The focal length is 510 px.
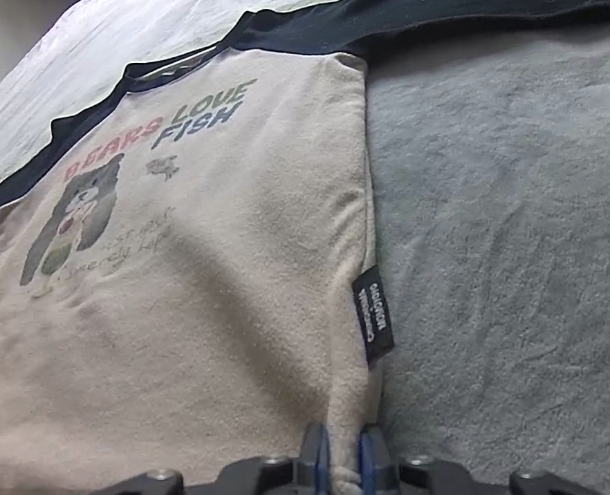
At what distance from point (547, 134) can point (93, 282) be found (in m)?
0.26

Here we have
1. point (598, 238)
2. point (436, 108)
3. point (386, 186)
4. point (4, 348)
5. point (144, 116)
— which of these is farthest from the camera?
point (144, 116)

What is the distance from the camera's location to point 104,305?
0.894 feet

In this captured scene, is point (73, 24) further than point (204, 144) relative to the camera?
Yes

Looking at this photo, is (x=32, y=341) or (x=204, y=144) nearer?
(x=32, y=341)

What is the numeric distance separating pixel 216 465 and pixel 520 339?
0.366 ft

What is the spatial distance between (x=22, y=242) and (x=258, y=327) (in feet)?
0.97

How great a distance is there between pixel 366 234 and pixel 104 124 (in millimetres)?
380

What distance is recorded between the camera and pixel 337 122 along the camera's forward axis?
0.910 ft

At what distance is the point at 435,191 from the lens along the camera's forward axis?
0.22 meters

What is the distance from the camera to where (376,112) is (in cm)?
28.1

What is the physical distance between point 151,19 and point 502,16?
2.281ft

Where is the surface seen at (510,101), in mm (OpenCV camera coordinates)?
(103, -77, 242)

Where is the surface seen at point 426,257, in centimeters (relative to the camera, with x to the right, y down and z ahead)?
(4.7, 0.3, 19.6)

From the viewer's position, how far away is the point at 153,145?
0.39 m

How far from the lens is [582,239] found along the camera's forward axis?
0.555 ft

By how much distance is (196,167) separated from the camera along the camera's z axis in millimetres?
322

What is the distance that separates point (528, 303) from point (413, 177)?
88mm

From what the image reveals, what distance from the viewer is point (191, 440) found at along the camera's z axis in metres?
0.18

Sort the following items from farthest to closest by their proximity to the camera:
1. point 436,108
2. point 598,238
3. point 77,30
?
point 77,30
point 436,108
point 598,238

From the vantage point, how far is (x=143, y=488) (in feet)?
0.26

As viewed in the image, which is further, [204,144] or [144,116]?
[144,116]

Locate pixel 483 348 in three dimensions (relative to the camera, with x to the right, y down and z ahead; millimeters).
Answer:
(59, 33, 160)
